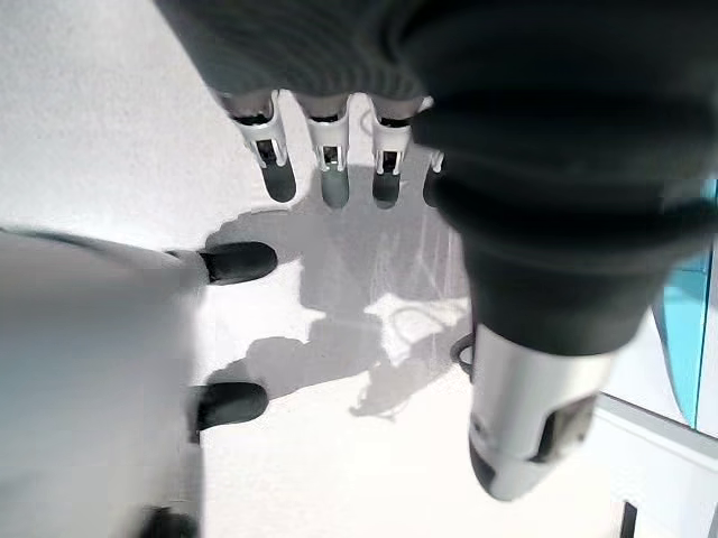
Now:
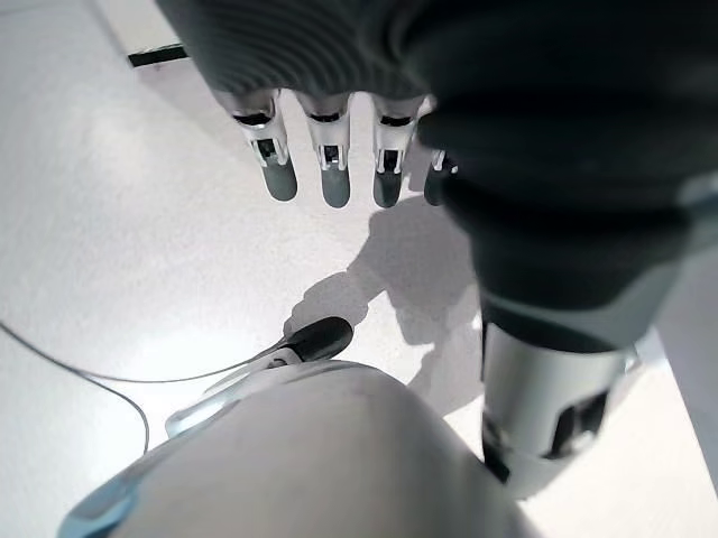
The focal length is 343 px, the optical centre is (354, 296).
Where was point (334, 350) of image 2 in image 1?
[251, 281]
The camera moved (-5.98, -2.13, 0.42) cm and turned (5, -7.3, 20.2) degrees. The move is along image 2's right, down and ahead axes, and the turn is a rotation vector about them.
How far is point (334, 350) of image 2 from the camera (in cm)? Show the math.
Match in image 1: (251, 281)
Lens distortion: small
With the camera's turn undone = (251, 281) rotated by (-5, 7.3, -20.2) degrees = (302, 338)
Shift in x = 302 - 334 = -32 px
Pixels from centre = 302 - 354 = -52 px
Depth = (focal length * move right - pixels from centre * move ahead) / shift = (343 * (-5.98) - (-52) * 0.42) / (-32) = (-2051.14 - (-21.84)) / (-32) = -2029.3 / (-32) = 63.4 cm
